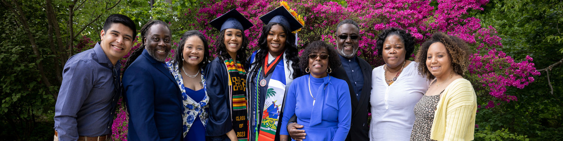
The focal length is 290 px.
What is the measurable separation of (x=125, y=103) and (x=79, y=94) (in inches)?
22.7

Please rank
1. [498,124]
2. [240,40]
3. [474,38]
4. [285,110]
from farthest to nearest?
1. [498,124]
2. [474,38]
3. [240,40]
4. [285,110]

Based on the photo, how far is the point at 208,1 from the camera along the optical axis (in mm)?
5883

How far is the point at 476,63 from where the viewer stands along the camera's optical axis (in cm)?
466

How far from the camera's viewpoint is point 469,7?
4.83m

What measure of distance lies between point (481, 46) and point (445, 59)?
3238mm

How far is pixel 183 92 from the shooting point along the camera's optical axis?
280 centimetres

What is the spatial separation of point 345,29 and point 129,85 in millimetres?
2305

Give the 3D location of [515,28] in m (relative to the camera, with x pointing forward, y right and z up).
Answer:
(7.74, 6.22, 1.11)

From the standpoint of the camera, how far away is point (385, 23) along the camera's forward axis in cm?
501

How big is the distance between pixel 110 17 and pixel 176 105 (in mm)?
942

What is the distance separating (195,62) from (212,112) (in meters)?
0.53

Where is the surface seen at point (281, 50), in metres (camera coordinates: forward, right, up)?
(3.43, 0.00, 0.23)

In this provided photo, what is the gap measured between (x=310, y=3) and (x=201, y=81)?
9.44ft

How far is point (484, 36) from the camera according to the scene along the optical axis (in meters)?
4.84

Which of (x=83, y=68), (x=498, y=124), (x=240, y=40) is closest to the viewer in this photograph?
(x=83, y=68)

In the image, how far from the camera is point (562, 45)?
6.79 m

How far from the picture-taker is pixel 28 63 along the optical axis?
5402 mm

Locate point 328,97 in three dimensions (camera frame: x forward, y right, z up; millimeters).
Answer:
(2680, 434, -248)

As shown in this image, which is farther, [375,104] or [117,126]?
[117,126]

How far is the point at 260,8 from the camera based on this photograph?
18.0ft

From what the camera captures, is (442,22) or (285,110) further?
(442,22)

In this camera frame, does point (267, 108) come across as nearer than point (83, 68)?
No
